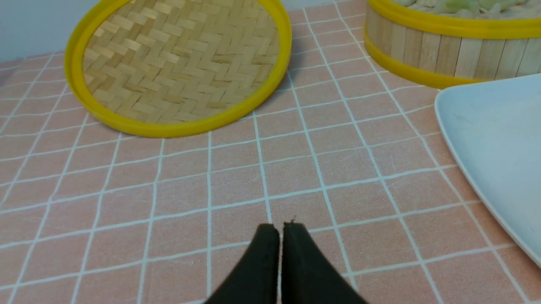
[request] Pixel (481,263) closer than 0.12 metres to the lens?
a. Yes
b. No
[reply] b
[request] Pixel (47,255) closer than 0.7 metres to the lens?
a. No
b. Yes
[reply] b
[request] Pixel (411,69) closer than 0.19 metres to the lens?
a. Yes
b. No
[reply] b
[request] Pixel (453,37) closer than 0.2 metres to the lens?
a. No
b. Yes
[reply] a
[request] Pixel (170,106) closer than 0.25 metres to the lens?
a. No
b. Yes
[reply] a
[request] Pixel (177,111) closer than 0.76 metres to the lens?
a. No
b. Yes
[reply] b
